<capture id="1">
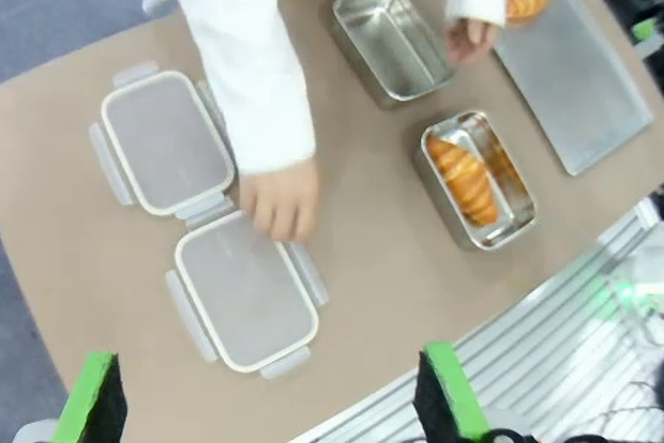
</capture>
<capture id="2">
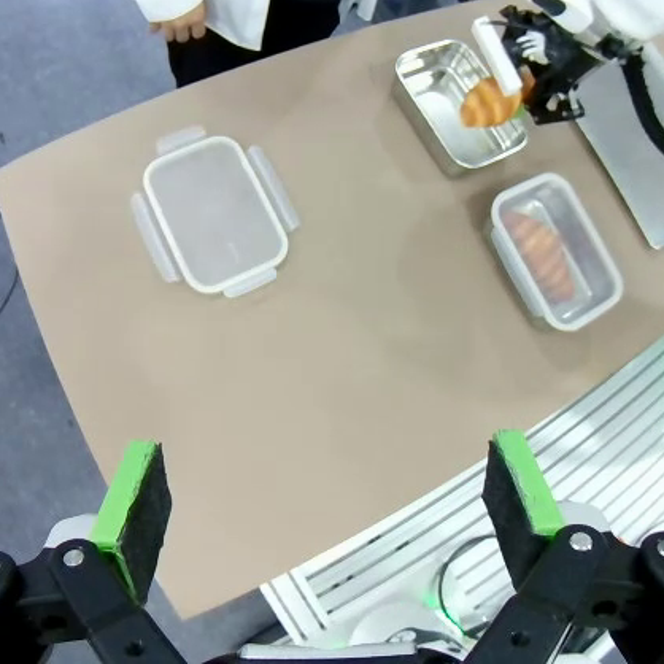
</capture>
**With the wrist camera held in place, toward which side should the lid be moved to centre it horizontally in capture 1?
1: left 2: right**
2: right

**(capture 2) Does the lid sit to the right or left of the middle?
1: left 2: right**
1: left

